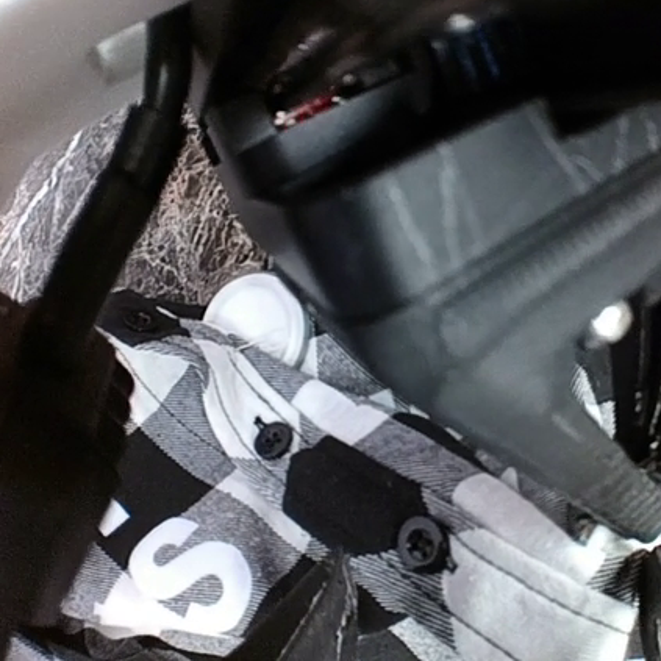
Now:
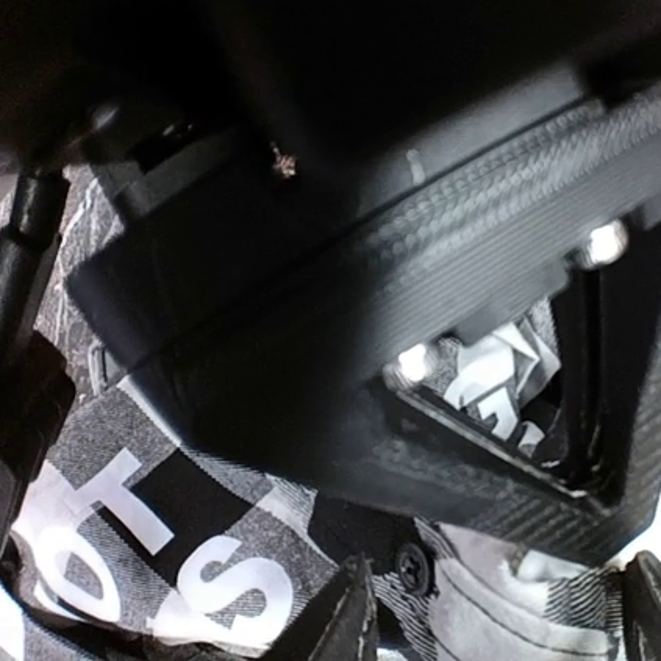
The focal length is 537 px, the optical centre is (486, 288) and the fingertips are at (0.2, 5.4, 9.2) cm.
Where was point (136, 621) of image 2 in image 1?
[83, 606]
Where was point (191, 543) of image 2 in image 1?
[146, 524]
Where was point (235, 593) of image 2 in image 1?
[190, 578]
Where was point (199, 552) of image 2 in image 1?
[153, 534]
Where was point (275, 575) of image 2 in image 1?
[233, 561]
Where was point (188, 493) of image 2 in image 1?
[145, 472]
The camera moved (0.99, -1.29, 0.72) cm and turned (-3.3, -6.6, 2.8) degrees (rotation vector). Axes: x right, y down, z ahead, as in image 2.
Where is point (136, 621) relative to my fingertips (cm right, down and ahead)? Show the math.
In image 1: (83, 606)
Lens distortion: too large to triangulate
Depth ≈ 13.0 cm
Right of the camera ≈ -11.9 cm
Down from the camera ≈ 11.3 cm
Offset = (right, down, depth) − fingertips = (-11.9, 11.3, 13.0) − (0.2, 5.4, 9.2) = (-12.1, 5.9, 3.8) cm
Between the fingers? no
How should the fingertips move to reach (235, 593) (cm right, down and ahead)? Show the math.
In image 1: (190, 578)
Lens distortion: too large to triangulate
Depth ≈ 12.7 cm
Right of the camera ≈ -7.3 cm
Down from the camera ≈ 8.9 cm
Offset = (right, down, depth) − fingertips = (-7.3, 8.9, 12.7) − (0.2, 5.4, 9.2) = (-7.5, 3.5, 3.5) cm
Between the fingers? no
